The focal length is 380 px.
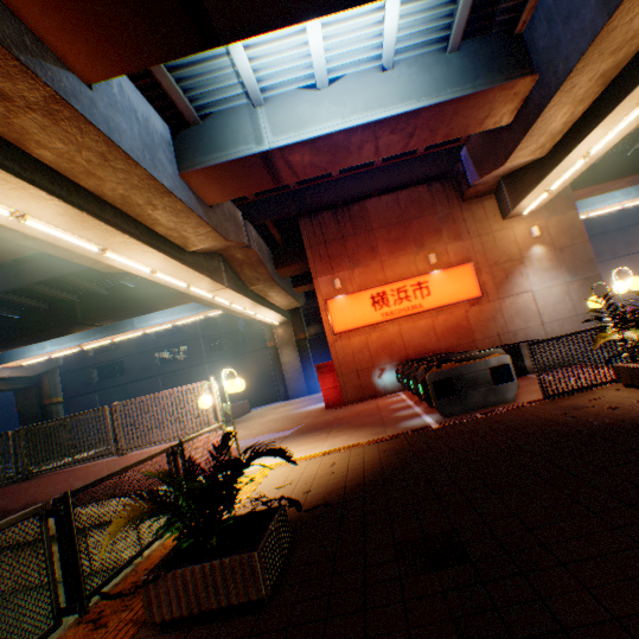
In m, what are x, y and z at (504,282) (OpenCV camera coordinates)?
(8.20, -1.63, 16.33)

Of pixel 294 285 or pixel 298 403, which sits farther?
pixel 294 285

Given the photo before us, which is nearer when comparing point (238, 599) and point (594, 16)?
point (238, 599)

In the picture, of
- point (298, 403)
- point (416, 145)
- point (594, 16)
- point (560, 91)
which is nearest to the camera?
point (594, 16)

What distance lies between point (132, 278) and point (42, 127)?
1631cm

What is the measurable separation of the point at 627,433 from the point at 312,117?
9.53 m

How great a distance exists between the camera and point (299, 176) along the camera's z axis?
38.3ft

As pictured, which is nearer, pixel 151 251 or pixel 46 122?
pixel 46 122

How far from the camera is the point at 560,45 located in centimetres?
827

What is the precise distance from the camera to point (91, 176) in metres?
8.14

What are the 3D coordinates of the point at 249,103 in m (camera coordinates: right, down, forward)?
(-1.85, -5.80, 10.21)

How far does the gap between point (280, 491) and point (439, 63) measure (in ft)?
35.5

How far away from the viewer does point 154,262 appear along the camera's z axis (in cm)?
1199

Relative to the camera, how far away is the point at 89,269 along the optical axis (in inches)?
746

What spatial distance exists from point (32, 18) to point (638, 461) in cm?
969

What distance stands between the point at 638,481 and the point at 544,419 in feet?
9.91

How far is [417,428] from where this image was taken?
8.19 meters

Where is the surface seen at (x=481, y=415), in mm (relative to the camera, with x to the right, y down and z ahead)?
(3421, 2005, 7811)

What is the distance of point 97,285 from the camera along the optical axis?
70.8 ft

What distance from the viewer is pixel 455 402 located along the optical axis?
8.64 m

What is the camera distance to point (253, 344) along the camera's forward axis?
4266cm

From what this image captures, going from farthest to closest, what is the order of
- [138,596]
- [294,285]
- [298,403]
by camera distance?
[294,285], [298,403], [138,596]

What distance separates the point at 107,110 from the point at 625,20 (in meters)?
10.1
